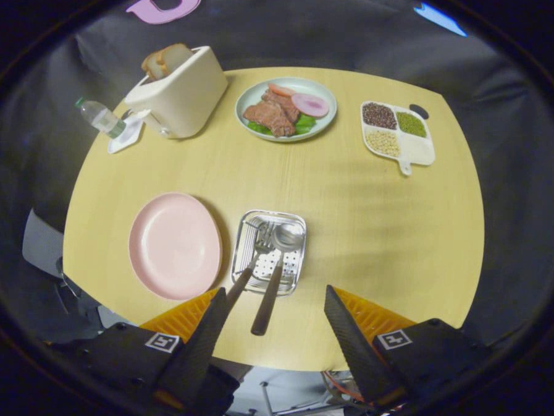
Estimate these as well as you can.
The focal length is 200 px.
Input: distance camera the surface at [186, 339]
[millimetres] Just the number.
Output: 71
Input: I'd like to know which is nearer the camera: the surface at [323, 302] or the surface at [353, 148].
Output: surface at [323, 302]
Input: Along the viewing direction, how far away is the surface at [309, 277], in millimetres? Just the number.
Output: 293
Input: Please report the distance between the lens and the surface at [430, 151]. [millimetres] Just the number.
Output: 304
